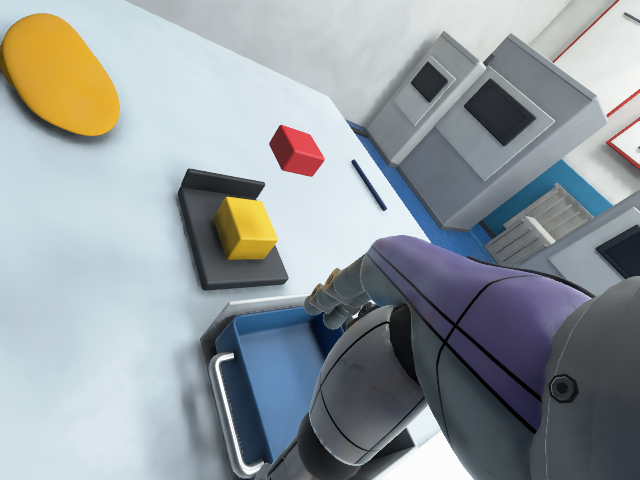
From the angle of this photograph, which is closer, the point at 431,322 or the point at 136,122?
the point at 431,322

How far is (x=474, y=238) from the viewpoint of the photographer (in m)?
3.684

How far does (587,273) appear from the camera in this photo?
7.885 ft

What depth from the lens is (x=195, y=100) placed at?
62.9 cm

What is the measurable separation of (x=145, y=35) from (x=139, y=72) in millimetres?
169

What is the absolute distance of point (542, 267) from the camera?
8.616ft

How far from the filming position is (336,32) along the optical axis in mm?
2819

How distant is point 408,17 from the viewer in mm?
2980

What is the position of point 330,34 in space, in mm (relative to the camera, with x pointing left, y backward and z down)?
(-93, -2811, -1817)

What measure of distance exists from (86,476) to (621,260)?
3059 millimetres

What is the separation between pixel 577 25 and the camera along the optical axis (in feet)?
11.703

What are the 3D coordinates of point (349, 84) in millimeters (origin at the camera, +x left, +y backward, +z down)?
(-308, -3322, -1625)

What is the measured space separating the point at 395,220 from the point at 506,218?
3.857 metres

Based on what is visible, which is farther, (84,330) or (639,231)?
(639,231)

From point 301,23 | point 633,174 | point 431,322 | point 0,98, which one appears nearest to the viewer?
point 431,322

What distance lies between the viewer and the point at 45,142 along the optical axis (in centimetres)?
37.9

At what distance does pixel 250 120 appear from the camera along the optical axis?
70.7 centimetres

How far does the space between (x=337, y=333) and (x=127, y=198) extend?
1.010 ft

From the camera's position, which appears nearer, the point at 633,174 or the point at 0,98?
the point at 0,98

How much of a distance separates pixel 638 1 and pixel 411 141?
254.2 cm

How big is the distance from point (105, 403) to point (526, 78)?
136.62 inches

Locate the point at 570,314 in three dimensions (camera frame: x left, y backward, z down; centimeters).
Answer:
(-4.5, -5.7, 1.3)

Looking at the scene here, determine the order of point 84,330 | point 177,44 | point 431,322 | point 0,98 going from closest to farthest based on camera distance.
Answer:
point 431,322 < point 84,330 < point 0,98 < point 177,44
